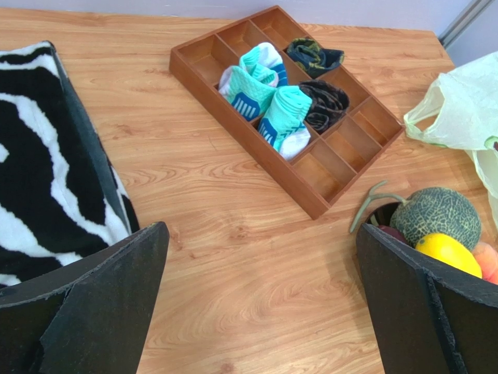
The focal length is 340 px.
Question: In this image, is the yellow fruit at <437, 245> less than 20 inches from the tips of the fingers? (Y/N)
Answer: Y

